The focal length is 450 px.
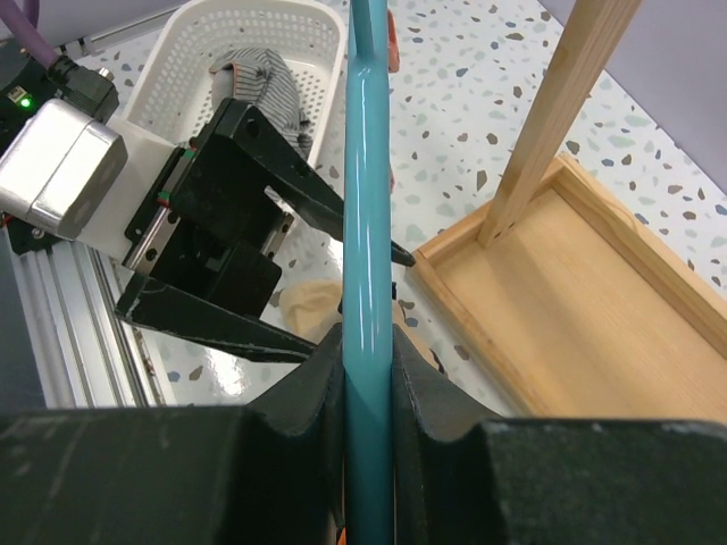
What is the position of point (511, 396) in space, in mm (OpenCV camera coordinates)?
(139, 117, 445)

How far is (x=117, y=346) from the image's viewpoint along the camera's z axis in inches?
19.91

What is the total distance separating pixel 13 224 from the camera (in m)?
0.555

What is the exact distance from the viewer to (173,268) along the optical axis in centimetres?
22.0

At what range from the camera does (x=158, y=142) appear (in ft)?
0.664

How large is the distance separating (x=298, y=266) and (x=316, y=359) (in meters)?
0.440

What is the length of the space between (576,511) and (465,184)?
1.877ft

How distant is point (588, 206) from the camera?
1.723ft

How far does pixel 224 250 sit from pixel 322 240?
31.4 centimetres

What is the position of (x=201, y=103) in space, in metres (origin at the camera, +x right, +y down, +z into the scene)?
(-0.242, -0.249, 0.629)

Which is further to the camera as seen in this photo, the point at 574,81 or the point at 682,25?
the point at 682,25

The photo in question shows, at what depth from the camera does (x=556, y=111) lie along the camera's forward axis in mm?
326

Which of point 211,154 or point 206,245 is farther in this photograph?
point 206,245

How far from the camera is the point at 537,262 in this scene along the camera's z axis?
52.8cm

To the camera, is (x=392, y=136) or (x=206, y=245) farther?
(x=392, y=136)

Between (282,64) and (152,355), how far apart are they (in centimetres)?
41.2

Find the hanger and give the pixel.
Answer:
(366,170)

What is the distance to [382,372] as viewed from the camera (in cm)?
10.4
